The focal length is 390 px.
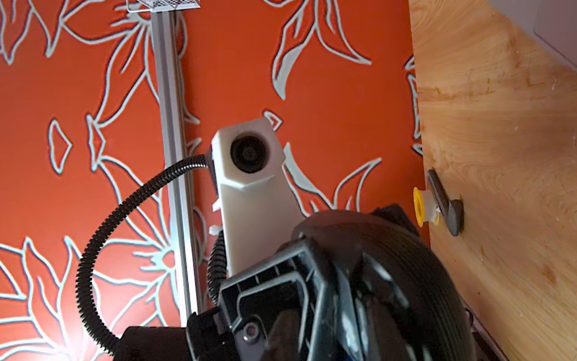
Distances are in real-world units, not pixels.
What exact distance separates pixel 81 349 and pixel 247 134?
27.87 inches

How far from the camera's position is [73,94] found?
2.319 ft

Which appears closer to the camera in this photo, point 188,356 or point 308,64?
point 188,356

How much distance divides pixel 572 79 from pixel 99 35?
2.340ft

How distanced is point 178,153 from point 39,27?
320 mm

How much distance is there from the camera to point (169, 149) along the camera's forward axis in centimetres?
68.3

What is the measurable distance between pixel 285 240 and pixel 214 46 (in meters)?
0.536

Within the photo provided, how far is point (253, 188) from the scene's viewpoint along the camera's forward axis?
8.60 inches

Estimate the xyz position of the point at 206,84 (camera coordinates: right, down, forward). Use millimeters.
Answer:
(-142, -163, 687)

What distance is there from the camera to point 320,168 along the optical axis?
0.699 meters

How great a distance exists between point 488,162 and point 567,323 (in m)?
0.149

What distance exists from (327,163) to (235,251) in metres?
0.496

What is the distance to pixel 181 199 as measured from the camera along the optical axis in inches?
27.43

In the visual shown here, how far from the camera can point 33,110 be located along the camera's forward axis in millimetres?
716

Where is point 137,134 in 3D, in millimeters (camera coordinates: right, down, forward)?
(-259, -81, 707)

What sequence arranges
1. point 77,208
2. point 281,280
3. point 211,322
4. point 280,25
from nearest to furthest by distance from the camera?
1. point 281,280
2. point 211,322
3. point 280,25
4. point 77,208

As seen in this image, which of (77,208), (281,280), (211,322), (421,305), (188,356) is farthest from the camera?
(77,208)

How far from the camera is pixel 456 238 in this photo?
52.1 cm

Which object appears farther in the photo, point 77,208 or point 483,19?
point 77,208

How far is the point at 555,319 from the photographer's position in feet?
0.980

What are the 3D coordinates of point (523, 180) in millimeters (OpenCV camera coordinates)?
(200, 0, 310)

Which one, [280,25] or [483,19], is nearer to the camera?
[483,19]

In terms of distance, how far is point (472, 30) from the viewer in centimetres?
36.5
